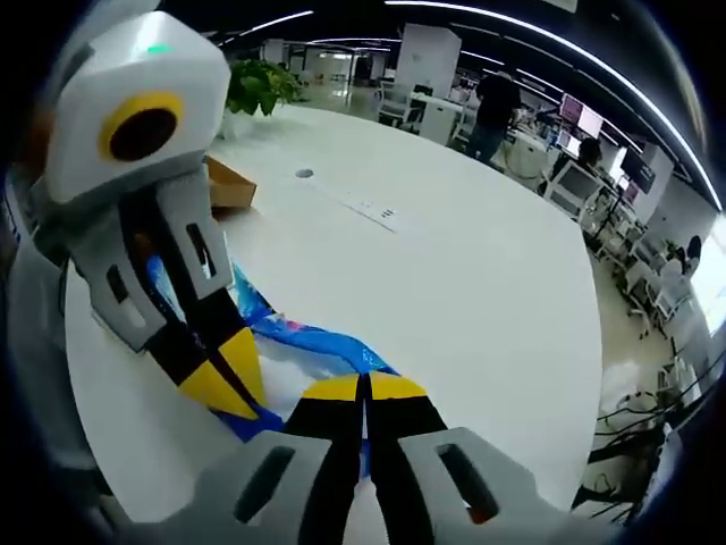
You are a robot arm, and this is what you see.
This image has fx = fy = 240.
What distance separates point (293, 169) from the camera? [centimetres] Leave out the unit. 49.0
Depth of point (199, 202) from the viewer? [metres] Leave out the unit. 0.091
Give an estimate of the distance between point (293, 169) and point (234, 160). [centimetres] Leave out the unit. 19.1
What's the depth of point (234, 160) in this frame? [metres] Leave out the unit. 0.514
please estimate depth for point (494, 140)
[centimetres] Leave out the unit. 199.3
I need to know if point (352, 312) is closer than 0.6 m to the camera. Yes.
